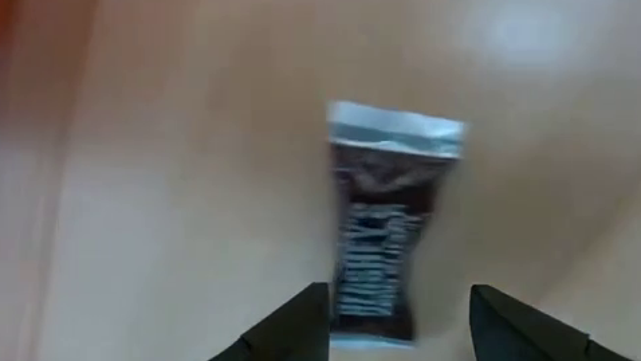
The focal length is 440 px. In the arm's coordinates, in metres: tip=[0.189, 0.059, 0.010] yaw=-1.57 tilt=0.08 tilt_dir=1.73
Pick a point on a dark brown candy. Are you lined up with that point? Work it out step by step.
Dark brown candy: pixel (382, 236)
Spot straight below the gripper: (401, 288)
Offset right in the image: about -0.005 m
Offset up in the image: about 0.016 m
Image right, in the arm's axes = (cos(yaw), sin(yaw)) = (cos(-1.57), sin(-1.57)) = (0.001, -1.000)
Image up, in the arm's axes = (-sin(yaw), cos(yaw)) = (1.000, 0.001)
Move = offset right * image right + offset up * image up = -0.005 * (0.001, -1.000) + 0.016 * (1.000, 0.001) = (0.016, 0.005) m
Goal = tip + move = (0.189, 0.059) + (0.016, 0.005) = (0.205, 0.064) m
Length of the move = sqrt(0.016^2 + 0.005^2) = 0.017 m
Lined up (within 0.02 m)? 0.017 < 0.02, so yes
